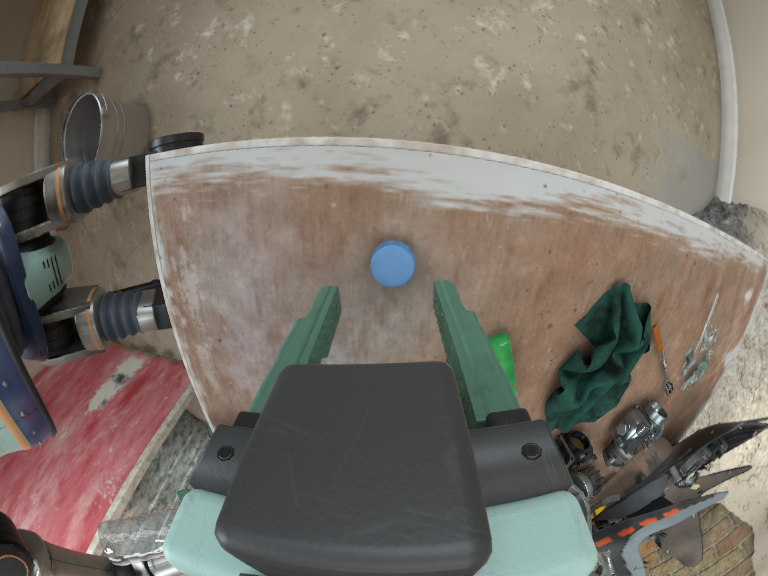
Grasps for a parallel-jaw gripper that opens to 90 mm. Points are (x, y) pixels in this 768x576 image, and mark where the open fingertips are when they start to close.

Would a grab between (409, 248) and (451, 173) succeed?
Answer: No

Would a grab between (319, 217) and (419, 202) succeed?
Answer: No

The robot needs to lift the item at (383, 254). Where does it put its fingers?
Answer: [[359, 261], [428, 260]]

